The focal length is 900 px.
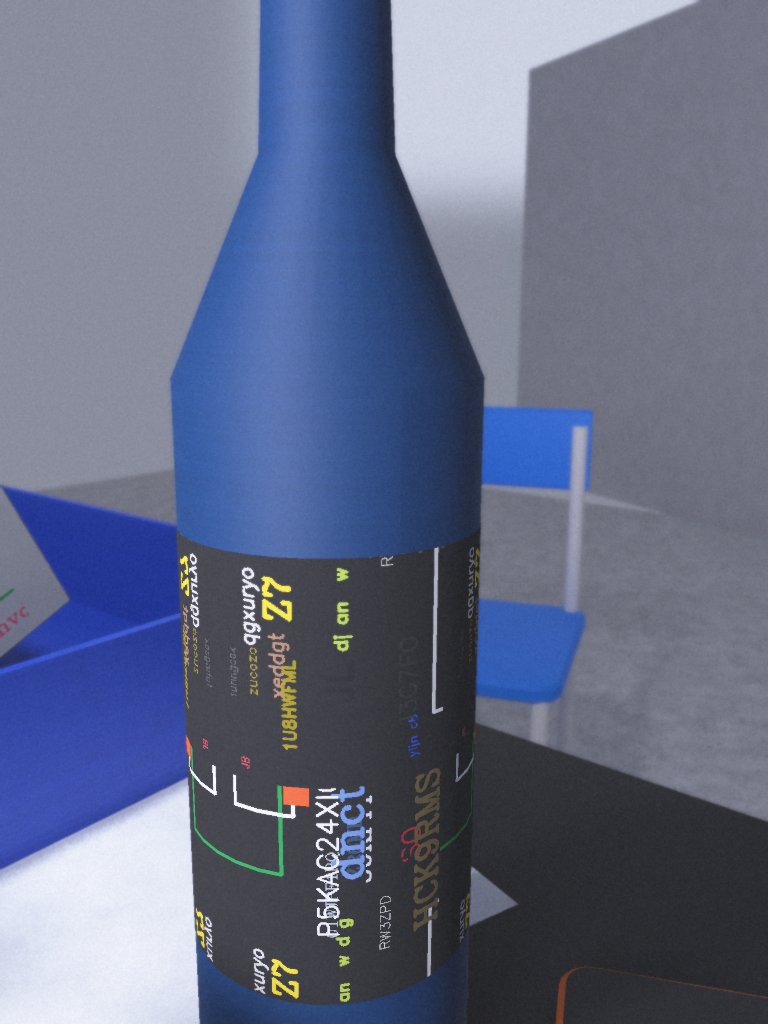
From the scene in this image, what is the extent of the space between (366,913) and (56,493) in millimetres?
5398

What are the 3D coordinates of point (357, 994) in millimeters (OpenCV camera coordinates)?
(-6, 115, 214)

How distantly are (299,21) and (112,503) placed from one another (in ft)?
16.459

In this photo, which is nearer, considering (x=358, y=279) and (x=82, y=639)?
(x=358, y=279)

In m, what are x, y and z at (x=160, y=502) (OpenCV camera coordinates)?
(-1.249, -0.053, 5.013)

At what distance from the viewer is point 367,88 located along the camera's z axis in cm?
19.5

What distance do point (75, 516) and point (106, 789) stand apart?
0.951 feet

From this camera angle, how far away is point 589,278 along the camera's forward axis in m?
5.157

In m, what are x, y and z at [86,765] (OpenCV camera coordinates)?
(-0.118, 0.100, 0.355)

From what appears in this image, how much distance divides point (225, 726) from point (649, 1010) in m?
0.153

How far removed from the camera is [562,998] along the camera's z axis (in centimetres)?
26.0

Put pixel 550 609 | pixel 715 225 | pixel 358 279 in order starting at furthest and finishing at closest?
pixel 715 225
pixel 550 609
pixel 358 279

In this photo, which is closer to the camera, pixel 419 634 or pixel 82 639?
pixel 419 634

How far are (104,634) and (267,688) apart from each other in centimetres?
40.2

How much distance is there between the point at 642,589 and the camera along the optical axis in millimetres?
3447

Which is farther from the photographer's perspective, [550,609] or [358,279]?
[550,609]

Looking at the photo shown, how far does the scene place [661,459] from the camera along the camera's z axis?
477.3 centimetres

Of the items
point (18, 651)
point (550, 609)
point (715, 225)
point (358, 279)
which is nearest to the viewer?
point (358, 279)

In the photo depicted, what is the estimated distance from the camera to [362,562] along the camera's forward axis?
192mm

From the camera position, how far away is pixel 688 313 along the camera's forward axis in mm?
4512

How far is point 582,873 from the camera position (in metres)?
0.331

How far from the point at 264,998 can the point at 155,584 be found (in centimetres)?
37.8

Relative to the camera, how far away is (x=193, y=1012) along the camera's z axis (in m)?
0.264
